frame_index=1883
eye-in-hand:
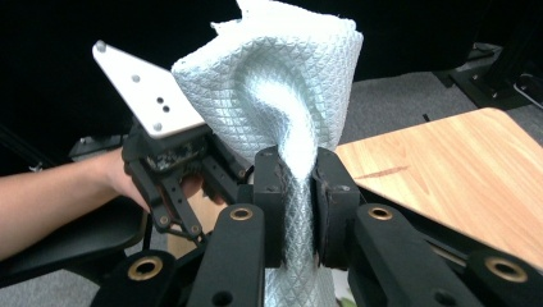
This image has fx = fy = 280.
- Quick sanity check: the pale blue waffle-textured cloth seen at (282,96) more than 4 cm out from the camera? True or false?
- True
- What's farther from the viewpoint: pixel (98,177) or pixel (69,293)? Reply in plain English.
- Farther: pixel (69,293)
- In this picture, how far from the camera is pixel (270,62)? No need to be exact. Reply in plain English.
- 9 cm, roughly.
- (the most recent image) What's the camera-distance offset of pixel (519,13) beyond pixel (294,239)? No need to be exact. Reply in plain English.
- My estimate is 107 cm.
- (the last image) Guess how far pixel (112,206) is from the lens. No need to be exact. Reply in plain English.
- 36 cm or so.
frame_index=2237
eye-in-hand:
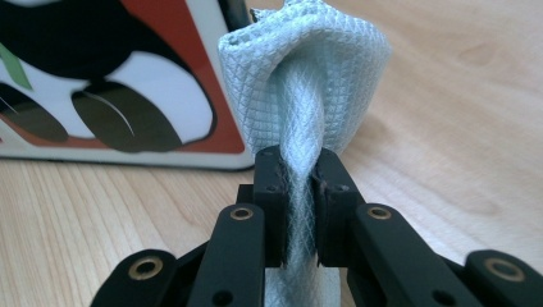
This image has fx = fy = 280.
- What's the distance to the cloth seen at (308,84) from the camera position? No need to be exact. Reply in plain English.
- Approximately 9 cm.
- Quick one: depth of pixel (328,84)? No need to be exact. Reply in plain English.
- Roughly 9 cm from the viewpoint.
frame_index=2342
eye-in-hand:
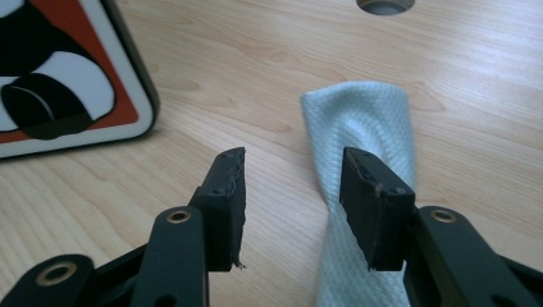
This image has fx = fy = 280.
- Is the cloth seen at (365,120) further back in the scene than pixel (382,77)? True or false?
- False
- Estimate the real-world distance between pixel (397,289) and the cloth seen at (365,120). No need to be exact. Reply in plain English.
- ~9 cm
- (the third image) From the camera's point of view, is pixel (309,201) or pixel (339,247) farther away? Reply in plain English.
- Farther: pixel (309,201)
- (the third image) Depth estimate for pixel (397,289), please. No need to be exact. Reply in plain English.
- It's 10 cm away.
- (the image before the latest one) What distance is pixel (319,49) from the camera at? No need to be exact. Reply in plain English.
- 8 cm from the camera.
